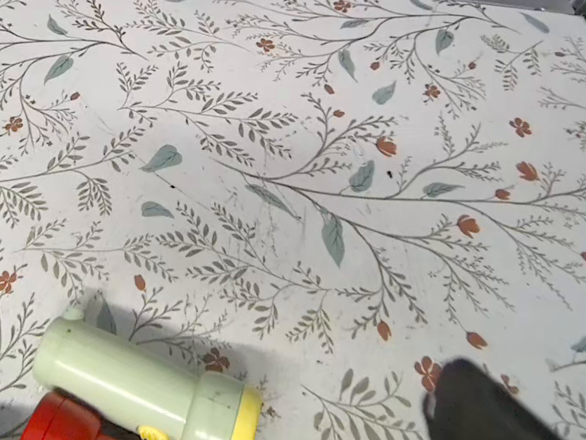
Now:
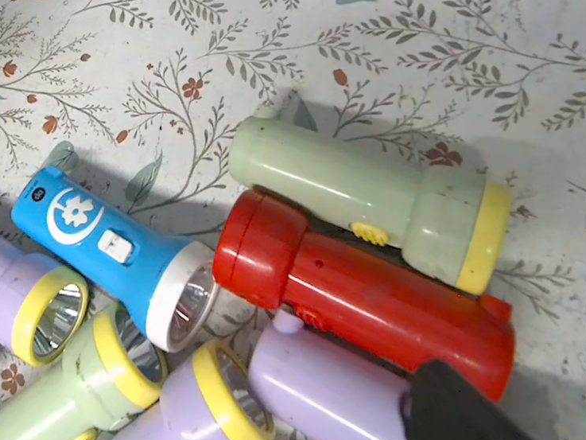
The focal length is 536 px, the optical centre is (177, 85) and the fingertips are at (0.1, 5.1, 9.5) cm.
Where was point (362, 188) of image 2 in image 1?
[149, 392]
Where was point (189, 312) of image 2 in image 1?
out of view
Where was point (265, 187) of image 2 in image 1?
[65, 389]
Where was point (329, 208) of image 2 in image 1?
[120, 410]
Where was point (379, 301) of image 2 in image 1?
out of view
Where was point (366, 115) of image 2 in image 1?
[158, 320]
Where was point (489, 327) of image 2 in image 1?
out of view
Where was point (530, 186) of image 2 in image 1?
[276, 389]
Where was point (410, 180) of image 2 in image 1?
[188, 384]
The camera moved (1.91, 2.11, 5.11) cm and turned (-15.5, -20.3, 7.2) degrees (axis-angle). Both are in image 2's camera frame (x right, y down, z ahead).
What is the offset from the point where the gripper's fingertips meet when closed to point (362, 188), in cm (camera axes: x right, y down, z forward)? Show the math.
In image 1: (149, 392)
Lens distortion: small, but non-square pixels can throw off triangulation
Estimated depth ~ 23.5 cm
Right of the camera ~ 8.1 cm
Down from the camera ~ 4.3 cm
Offset = (right, down, depth) - fingertips = (8.1, 4.3, 23.5) - (0.1, 5.1, 9.5) = (8.0, -0.8, 14.0) cm
Would the fingertips close on that exact spot? no
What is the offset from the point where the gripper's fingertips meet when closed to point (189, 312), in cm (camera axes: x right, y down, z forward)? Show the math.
In image 1: out of view, so can't triangulate
Estimated depth ~ 25.0 cm
Right of the camera ~ 0.6 cm
Down from the camera ~ 9.9 cm
Offset = (right, down, depth) - fingertips = (0.6, 9.9, 25.0) - (0.1, 5.1, 9.5) = (0.5, 4.8, 15.5) cm
Would the fingertips close on that exact spot? no
